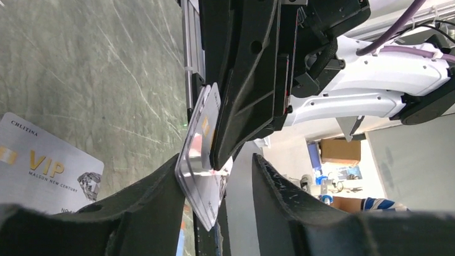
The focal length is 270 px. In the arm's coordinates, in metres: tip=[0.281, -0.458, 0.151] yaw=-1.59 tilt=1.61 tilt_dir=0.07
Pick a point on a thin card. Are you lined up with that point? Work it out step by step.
Thin card: pixel (36, 173)
Going straight down, the gripper lands at: (204, 162)
Error right in the image: about -0.023 m
Error up in the image: about 0.009 m (measured parallel to the ground, though from here the point appears below the landing spot)
Image right, in the arm's axes = (cos(yaw), sin(yaw)) = (cos(-1.59), sin(-1.59)) = (-0.019, -1.000)
Image up, in the arm's axes = (-sin(yaw), cos(yaw)) = (1.000, -0.019)
Move = error right * image right + error up * image up = -0.023 * (-0.019, -1.000) + 0.009 * (1.000, -0.019) = (0.009, 0.023) m
Target = tip + move = (0.281, -0.458) + (0.009, 0.023) = (0.290, -0.435) m
Length of the move = sqrt(0.009^2 + 0.023^2) = 0.025 m
Lined up (within 0.02 m)? 0.025 >= 0.02, so no
